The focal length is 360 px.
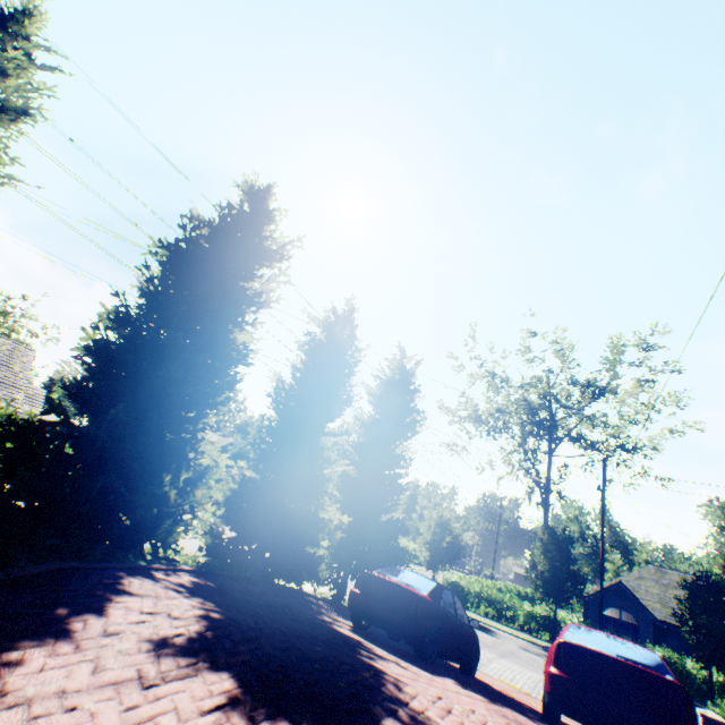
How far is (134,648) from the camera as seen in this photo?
344 cm

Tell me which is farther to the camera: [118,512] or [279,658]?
[118,512]

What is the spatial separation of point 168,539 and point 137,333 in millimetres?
4806

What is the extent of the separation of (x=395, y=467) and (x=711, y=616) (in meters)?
18.0

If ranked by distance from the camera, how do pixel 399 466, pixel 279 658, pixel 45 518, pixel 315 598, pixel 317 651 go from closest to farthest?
1. pixel 279 658
2. pixel 317 651
3. pixel 45 518
4. pixel 315 598
5. pixel 399 466

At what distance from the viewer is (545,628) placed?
24.2m

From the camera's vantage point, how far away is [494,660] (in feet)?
47.4

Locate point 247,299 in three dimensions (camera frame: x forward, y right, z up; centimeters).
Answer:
(976, -310, 169)

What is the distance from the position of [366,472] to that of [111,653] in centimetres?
1382

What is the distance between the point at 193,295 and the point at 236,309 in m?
1.15

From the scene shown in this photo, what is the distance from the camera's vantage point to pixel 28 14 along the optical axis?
6832 millimetres

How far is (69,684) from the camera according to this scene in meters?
2.66

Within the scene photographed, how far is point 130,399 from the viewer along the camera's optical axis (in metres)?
7.70

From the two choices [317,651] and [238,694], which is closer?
[238,694]

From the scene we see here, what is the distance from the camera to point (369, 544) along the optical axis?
16.5m

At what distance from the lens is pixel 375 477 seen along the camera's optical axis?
644 inches

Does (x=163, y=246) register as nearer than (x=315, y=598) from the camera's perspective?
Yes

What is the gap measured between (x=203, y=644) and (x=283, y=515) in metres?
8.15

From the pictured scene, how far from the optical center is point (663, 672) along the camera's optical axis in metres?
5.48

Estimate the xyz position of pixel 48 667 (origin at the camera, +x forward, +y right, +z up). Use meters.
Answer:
(2.78, -2.41, -2.34)

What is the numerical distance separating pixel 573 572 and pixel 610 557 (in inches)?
2241

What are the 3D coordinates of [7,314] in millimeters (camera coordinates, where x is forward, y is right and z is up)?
(59125, -57924, 7853)

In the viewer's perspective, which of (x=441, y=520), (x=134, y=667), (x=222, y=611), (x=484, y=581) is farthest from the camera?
(x=484, y=581)
